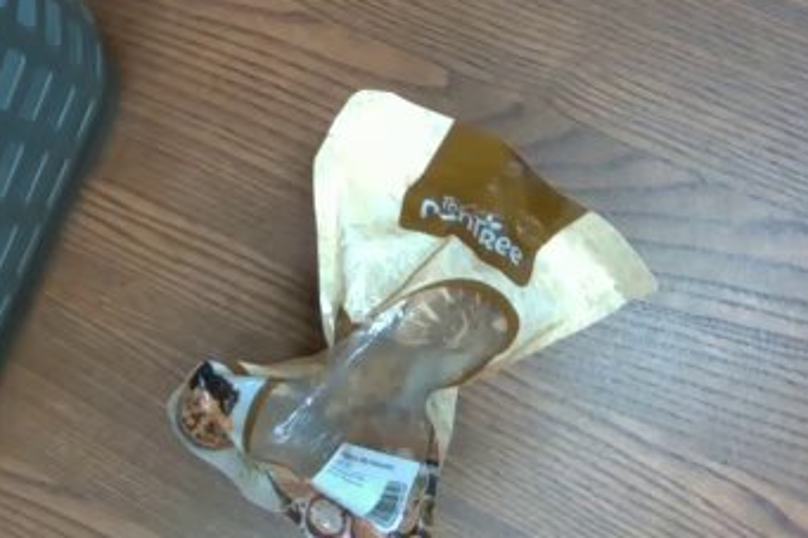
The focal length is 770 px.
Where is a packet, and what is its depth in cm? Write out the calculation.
Location: (472, 269)
Endpoints: (261, 504), (525, 163)
Apparent span = √((525 - 261)² + (504 - 163)²) = 431 px
True span ≈ 19.2 cm
Distance from the camera = focal length · true span / apparent span = 770 · 19.2 / 431 = 34.3 cm
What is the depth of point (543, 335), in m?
0.356
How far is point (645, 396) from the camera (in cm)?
37.3
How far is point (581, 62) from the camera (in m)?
0.374
